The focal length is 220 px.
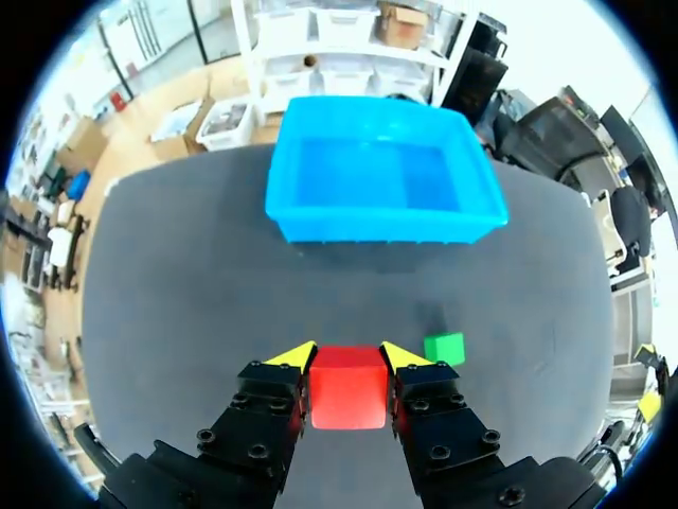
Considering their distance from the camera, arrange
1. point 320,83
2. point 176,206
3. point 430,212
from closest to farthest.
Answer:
point 430,212, point 176,206, point 320,83

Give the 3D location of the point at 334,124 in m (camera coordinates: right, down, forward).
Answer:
(-0.019, -0.172, 0.248)

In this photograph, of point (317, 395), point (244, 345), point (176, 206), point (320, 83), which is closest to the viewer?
point (317, 395)

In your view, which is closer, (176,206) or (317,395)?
(317,395)

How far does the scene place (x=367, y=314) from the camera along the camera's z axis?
8.45 inches

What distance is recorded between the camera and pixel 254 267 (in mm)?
219

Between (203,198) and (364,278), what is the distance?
0.228 m

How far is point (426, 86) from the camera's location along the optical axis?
3.592ft

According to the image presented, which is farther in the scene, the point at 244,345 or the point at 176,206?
the point at 176,206

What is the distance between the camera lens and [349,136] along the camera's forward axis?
0.881 feet

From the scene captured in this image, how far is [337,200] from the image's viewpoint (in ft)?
0.814

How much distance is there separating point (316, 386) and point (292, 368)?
0.046ft

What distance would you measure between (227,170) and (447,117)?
30.2 cm

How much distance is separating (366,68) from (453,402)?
147.5cm

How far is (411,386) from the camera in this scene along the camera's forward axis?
0.251ft

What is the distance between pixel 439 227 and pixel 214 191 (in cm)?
27.1

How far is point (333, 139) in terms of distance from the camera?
10.64 inches

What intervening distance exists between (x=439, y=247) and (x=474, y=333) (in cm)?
10.8

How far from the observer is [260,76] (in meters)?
0.877

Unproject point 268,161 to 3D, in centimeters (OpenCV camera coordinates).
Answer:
(-10.6, -12.9, 26.3)

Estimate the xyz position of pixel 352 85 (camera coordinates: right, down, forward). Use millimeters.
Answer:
(20, -997, 998)

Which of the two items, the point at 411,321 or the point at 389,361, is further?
the point at 411,321

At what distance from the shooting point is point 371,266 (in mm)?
229
